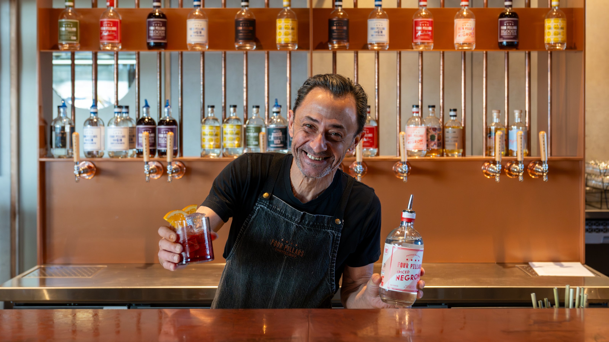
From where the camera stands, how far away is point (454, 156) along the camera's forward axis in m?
2.62

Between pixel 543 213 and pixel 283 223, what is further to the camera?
pixel 543 213

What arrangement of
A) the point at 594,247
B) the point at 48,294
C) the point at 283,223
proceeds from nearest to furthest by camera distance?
1. the point at 283,223
2. the point at 48,294
3. the point at 594,247

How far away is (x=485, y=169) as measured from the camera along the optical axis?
257 centimetres

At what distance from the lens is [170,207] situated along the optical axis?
2643 millimetres

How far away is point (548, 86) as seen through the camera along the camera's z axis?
8.53ft

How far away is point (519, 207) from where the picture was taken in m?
2.63

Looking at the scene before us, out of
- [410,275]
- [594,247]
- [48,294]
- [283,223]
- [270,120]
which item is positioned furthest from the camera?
[594,247]

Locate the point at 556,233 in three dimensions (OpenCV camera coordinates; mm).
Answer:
(1286, 319, 2637)

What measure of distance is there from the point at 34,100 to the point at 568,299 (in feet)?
9.97

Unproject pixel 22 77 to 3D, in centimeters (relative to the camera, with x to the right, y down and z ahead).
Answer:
(-173, -57, 316)

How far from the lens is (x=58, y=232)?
104 inches

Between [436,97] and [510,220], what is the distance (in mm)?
1443

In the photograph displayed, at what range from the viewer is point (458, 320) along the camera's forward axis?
91 cm

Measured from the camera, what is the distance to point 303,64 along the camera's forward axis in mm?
3846

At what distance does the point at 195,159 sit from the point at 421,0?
134cm

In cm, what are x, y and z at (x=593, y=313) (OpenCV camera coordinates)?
(54, 27, 96)

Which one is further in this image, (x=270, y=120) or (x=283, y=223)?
(x=270, y=120)

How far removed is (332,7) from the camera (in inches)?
101

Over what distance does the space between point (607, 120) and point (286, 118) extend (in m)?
2.13

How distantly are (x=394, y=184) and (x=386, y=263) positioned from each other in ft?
4.94

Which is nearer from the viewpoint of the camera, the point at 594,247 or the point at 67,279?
the point at 67,279

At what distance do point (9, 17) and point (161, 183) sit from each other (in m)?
1.55
